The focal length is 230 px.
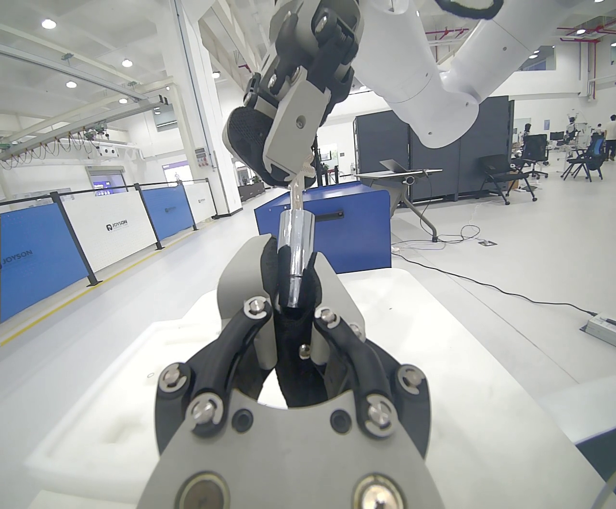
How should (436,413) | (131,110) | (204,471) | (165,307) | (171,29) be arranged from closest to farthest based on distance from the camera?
(204,471) < (436,413) < (165,307) < (171,29) < (131,110)

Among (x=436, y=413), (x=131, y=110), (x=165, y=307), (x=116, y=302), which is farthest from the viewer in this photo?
(x=131, y=110)

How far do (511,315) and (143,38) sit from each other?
7226 mm

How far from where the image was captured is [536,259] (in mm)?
1725

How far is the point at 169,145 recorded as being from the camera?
6307 millimetres

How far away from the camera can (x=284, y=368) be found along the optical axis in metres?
0.105

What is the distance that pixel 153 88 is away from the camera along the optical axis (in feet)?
16.683

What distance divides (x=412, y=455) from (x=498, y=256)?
2505 millimetres

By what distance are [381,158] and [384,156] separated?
5.1cm

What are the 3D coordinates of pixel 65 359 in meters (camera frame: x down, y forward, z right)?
(0.690, 1.461, -1.567)

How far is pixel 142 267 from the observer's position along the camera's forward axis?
3.211m

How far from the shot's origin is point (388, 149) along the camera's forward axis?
3811mm

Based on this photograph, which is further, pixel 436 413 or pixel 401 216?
pixel 401 216

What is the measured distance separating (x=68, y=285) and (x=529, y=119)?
9426mm

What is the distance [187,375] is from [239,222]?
208.83 inches

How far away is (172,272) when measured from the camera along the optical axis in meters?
2.768

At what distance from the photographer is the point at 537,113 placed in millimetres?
4955

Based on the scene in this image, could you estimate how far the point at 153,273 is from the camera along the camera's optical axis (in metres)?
2.884

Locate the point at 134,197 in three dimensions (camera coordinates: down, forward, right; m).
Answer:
(-1.010, 3.729, -2.664)

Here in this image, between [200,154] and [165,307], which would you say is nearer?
[165,307]

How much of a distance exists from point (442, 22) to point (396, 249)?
23.140ft

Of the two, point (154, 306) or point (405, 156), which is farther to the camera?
point (405, 156)

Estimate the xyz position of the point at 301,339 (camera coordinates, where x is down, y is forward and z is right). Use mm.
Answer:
(36, 103, 3)
